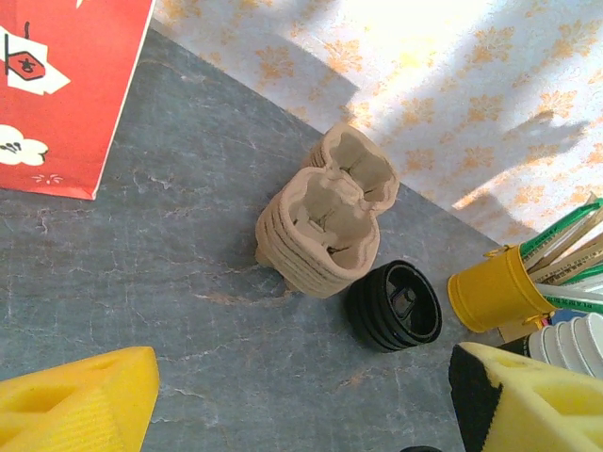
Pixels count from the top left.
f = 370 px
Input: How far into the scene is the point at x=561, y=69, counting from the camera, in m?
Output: Close to 0.485 m.
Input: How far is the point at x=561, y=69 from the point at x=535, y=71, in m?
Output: About 0.030 m, straight-line.
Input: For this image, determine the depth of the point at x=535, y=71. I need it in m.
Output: Roughly 0.490 m.
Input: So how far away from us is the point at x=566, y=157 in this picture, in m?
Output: It's roughly 0.594 m from the lens.
